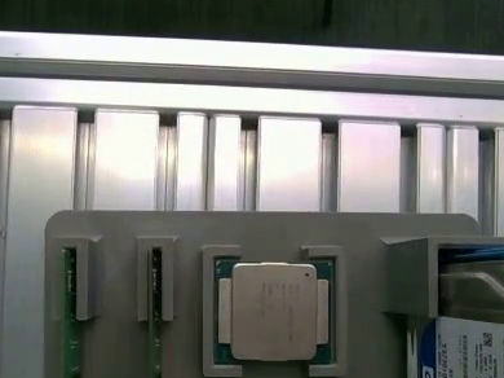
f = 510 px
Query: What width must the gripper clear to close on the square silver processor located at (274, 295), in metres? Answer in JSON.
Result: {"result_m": 0.038}
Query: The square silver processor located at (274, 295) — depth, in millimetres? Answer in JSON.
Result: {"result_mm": 225}
